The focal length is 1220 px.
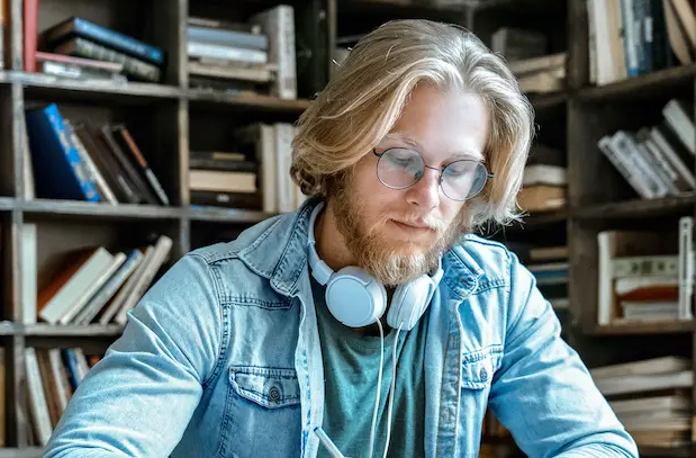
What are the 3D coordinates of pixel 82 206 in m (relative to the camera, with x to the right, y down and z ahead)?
(-0.78, -0.07, 3.59)

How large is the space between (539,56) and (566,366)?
249 cm

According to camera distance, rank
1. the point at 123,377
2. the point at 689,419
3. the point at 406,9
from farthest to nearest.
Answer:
1. the point at 406,9
2. the point at 689,419
3. the point at 123,377

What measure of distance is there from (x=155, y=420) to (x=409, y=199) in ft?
1.65

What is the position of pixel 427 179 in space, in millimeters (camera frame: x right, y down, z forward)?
(118, -73, 1802)

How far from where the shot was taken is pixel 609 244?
12.2 feet

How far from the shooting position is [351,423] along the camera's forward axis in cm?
186

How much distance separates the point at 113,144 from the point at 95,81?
0.20m

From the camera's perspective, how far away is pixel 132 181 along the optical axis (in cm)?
376

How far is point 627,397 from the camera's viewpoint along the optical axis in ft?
12.1

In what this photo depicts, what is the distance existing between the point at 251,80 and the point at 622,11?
3.89ft

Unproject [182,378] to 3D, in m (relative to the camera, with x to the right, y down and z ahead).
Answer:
(-0.22, 0.20, 1.66)

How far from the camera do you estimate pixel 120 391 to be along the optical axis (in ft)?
5.15

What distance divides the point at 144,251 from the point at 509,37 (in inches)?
56.6

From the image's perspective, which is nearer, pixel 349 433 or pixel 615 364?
pixel 349 433

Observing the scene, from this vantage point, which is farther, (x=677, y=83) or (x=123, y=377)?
(x=677, y=83)

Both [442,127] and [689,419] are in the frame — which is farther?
[689,419]

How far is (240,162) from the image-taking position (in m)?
3.90

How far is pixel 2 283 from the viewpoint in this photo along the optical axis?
3.57 metres

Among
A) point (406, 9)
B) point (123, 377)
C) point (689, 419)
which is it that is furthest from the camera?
point (406, 9)

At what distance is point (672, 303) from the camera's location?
3.52 metres

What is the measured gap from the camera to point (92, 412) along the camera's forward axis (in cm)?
154

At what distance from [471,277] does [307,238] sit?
273 millimetres
